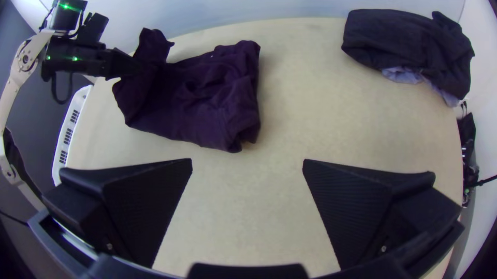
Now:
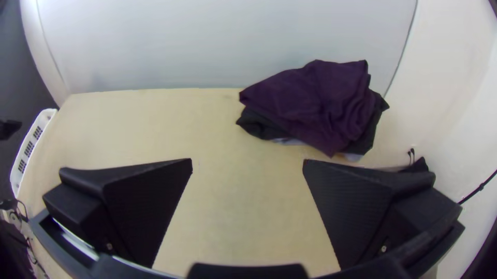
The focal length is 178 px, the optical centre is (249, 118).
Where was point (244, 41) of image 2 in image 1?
out of view
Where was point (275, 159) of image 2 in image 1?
[391, 99]
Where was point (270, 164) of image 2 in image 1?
[387, 104]
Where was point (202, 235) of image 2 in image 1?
hidden
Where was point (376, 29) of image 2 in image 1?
out of view
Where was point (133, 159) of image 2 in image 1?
hidden
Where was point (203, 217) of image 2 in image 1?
hidden
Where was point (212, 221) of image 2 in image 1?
hidden
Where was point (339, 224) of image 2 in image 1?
on the gripper
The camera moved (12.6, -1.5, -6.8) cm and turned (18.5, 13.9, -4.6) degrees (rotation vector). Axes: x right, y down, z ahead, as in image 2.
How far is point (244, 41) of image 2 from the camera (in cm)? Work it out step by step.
Match in image 1: out of view, so can't triangulate
Depth ≈ 51.9 cm
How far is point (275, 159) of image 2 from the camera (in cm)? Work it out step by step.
Match in image 1: (391, 99)
Lens distortion: too large to triangulate
Depth ≈ 34.2 cm
